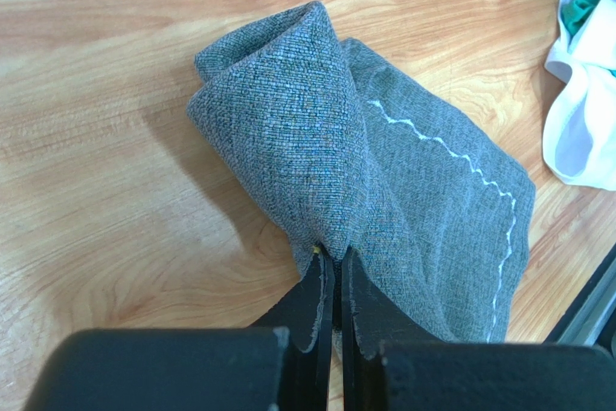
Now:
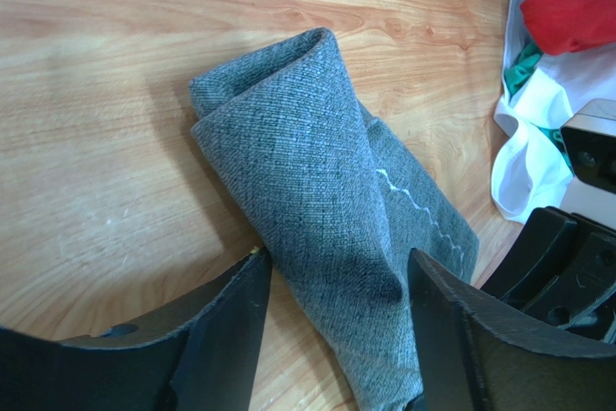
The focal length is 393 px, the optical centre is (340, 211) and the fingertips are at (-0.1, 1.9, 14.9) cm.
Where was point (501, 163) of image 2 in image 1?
[555, 119]
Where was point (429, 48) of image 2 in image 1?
out of view
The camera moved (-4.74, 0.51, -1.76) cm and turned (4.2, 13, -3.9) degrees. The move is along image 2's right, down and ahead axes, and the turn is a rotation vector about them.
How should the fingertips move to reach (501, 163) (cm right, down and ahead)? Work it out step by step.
Match in image 1: (555, 119)
Lens distortion: small
Without the rotation = (555, 119) rotated by (-4.2, -13, 3.9) degrees = (453, 166)
Disparity in x = 453 − 501 = -48 px
Pixels from centre = 453 − 340 = 113 px
Depth = (focal length × move right − pixels from centre × move ahead) ÷ disparity = (393 × (-4.74) − 113 × (-1.76)) ÷ (-48) = (-1862.82 − (-198.88)) ÷ (-48) = -1663.94 ÷ (-48) = 34.7 cm
Right of the camera = (x − centre x) × depth ÷ focal length = (501 − 340) × 34.7 ÷ 393 = 14.2 cm
Down from the camera = (y − centre y) × depth ÷ focal length = (163 − 211) × 34.7 ÷ 393 = -4.2 cm
Offset = (right, down, depth) − fingertips = (14.2, -4.2, 34.7) − (-0.1, 1.9, 14.9) = (14.3, -6.1, 19.8) cm
Would closing now pinch that exact spot? no
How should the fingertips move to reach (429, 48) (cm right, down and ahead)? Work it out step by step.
Match in image 1: out of view, so can't triangulate
Depth by eye ≈ 27.4 cm
Right of the camera = (x − centre x) × depth ÷ focal length = (429 − 340) × 27.4 ÷ 393 = 6.2 cm
Down from the camera = (y − centre y) × depth ÷ focal length = (48 − 211) × 27.4 ÷ 393 = -11.4 cm
Offset = (right, down, depth) − fingertips = (6.2, -11.4, 27.4) − (-0.1, 1.9, 14.9) = (6.3, -13.3, 12.5) cm
Would closing now pinch that exact spot? no
